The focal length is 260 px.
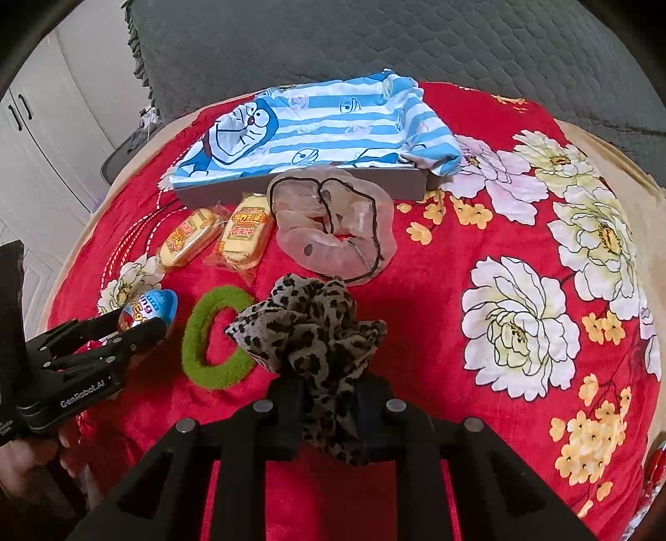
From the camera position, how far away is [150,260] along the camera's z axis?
0.26m

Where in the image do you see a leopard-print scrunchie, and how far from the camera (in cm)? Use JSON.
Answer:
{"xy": [311, 328], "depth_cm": 9.7}

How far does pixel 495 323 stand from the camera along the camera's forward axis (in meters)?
0.15

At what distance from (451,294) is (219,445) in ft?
0.55

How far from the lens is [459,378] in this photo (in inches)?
5.67

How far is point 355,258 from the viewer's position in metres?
0.18

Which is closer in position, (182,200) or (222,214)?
(222,214)

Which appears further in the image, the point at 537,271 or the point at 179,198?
the point at 179,198

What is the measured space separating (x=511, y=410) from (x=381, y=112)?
40.3 cm

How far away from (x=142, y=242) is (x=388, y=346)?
0.33 metres

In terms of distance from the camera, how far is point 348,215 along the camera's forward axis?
19.0cm

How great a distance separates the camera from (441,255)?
0.609 ft

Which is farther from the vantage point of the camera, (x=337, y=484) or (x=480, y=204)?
(x=480, y=204)

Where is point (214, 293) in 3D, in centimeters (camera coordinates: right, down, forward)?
(-9.7, 0.2, 19.7)

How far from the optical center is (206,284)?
222mm

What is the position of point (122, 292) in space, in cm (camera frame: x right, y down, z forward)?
(-25.9, 0.2, 23.8)

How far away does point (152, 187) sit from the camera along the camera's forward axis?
325 mm

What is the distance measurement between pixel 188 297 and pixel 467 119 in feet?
1.45
